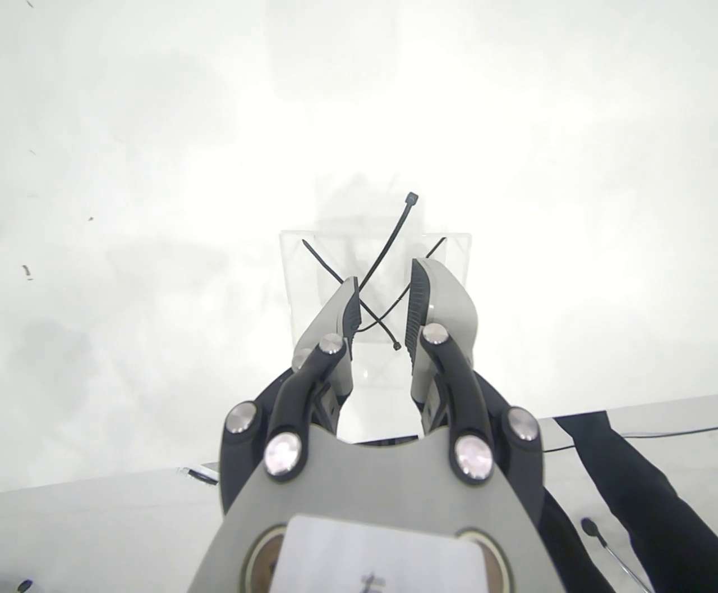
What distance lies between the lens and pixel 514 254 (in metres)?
0.157

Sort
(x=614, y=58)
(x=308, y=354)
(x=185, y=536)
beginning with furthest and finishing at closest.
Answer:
(x=185, y=536) → (x=614, y=58) → (x=308, y=354)

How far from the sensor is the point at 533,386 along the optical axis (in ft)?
0.613

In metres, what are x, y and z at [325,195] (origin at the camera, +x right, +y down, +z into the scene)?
(-0.034, -0.050, 0.153)

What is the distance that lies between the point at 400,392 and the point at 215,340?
0.150 metres

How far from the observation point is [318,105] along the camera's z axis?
138 millimetres

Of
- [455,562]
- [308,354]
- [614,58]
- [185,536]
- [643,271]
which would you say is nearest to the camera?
[455,562]

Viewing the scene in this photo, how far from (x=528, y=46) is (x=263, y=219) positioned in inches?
6.72

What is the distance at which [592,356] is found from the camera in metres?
0.176

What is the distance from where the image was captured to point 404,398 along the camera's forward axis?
7.81 inches

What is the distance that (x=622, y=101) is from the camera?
5.04 inches

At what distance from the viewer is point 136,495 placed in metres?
1.340

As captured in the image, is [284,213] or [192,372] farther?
[192,372]

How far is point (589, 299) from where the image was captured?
0.163 meters

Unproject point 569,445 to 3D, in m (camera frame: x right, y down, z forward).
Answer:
(0.798, 0.713, 1.060)

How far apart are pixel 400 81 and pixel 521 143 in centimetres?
7.3

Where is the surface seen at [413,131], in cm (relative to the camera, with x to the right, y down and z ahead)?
(1.8, -8.1, 13.9)

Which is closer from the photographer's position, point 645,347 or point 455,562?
point 455,562

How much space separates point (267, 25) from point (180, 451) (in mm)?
339

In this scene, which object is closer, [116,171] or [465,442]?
[465,442]

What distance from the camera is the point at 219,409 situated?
0.712 feet

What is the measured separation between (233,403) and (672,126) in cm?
34.6

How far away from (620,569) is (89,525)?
117.71 inches
